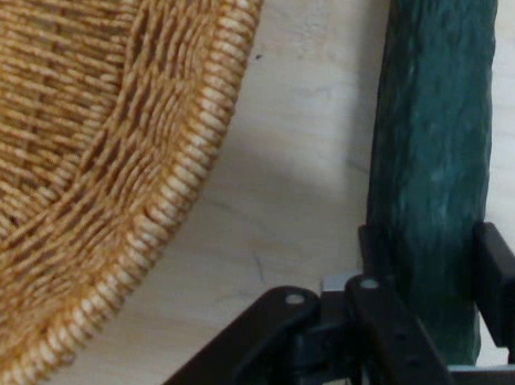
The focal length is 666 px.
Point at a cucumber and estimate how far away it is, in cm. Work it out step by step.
Position in the image: (438, 131)
Edge pixels: (374, 137), (491, 144)
Size in pixels = √((491 - 374)² + (144 - 137)²) = 117 px
Physical size ≈ 3.4 cm
Distance from the camera = focal length × physical size / size in pixels = 666 × 3.4 / 117 = 19.4 cm
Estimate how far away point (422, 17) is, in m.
0.195
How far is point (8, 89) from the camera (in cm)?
22.1
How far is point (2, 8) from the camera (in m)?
0.223
